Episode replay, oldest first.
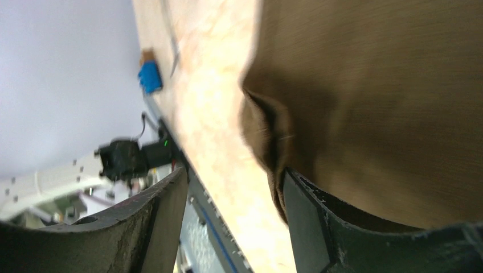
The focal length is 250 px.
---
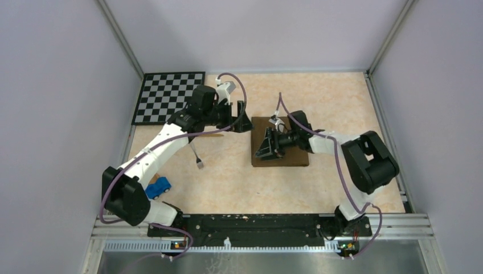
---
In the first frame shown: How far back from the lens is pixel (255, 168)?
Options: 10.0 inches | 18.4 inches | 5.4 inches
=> 10.0 inches
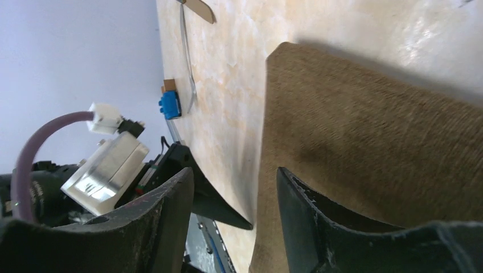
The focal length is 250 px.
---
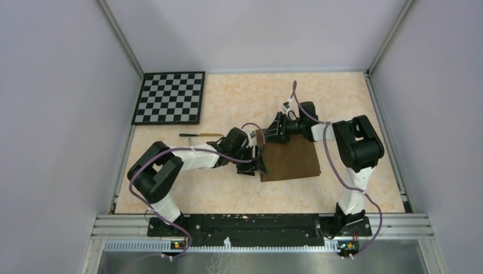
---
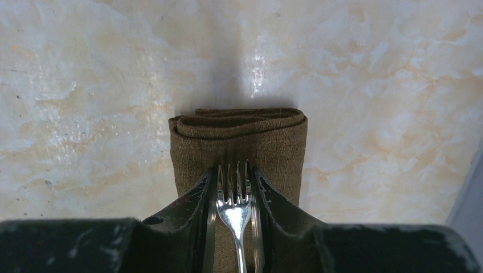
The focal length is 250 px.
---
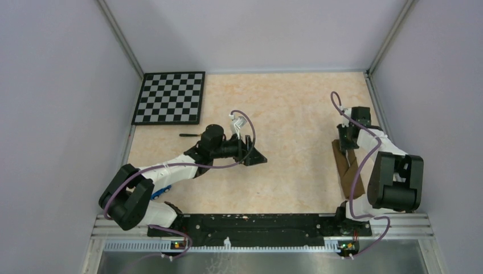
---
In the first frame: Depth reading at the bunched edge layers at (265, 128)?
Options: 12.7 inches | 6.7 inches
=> 6.7 inches
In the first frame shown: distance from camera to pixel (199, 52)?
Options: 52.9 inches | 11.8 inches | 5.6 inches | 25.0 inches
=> 11.8 inches
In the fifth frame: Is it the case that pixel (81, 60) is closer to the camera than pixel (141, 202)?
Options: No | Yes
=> Yes
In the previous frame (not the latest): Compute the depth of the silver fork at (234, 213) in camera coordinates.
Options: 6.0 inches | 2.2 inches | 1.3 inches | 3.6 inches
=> 6.0 inches
